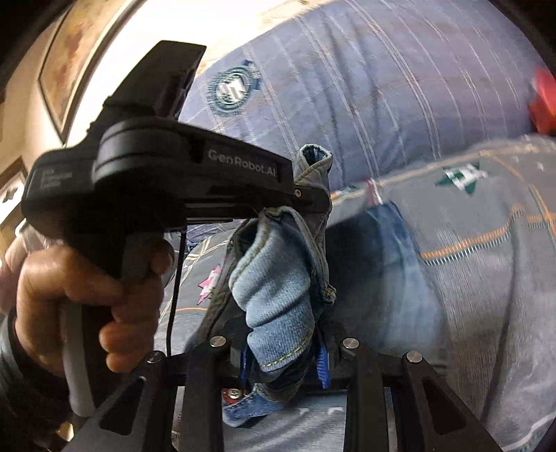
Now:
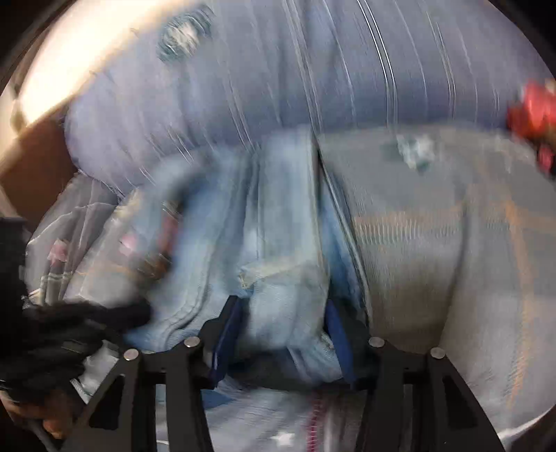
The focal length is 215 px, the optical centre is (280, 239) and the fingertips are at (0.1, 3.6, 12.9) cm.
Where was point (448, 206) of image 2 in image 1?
[496, 218]
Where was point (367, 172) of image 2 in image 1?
[425, 204]
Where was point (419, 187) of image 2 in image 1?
[470, 207]
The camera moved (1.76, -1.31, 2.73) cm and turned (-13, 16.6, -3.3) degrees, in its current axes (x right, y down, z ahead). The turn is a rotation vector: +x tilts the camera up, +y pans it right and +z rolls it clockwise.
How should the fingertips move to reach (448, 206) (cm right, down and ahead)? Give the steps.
Match in image 1: (496, 218)
Lens distortion: too large to triangulate
Depth ≈ 16.6 cm
Right of the camera ≈ 17.0 cm
Down from the camera ≈ -3.4 cm
Offset = (right, down, depth) − fingertips = (17.0, -3.4, 16.6) − (0.1, 3.6, 12.9) = (16.9, -7.0, 3.7) cm
Between the fingers? no
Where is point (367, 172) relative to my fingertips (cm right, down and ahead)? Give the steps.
Match in image 1: (425, 204)
Lens distortion: too large to triangulate
Depth ≈ 23.9 cm
Right of the camera ≈ 10.7 cm
Down from the camera ≈ -8.3 cm
Offset = (right, down, depth) − fingertips = (10.7, -8.3, 23.9) − (0.1, 3.6, 12.9) = (10.6, -11.9, 11.0) cm
Between the fingers? no
